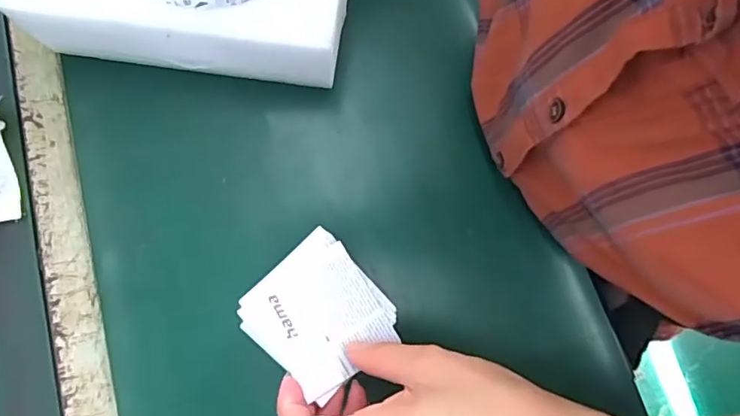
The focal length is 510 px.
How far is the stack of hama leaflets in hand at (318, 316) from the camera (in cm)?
32.6
